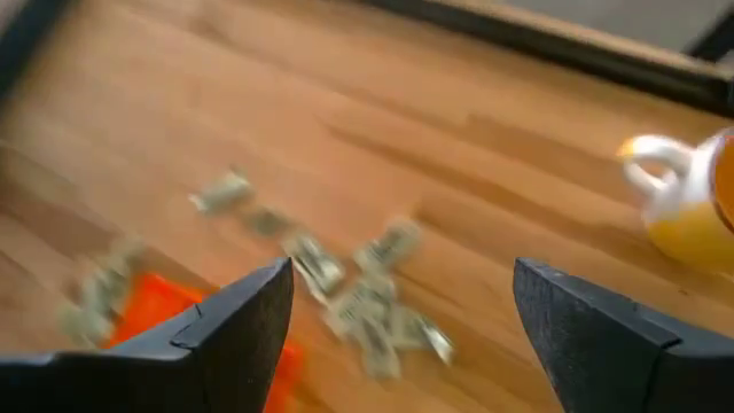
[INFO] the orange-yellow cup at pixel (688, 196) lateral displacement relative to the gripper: Right 17.8 cm.
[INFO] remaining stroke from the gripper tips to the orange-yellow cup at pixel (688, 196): 11.2 cm.
